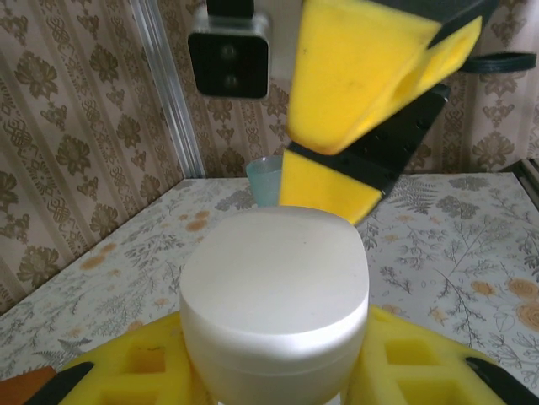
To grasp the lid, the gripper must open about 36mm.
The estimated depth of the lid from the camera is 62mm.
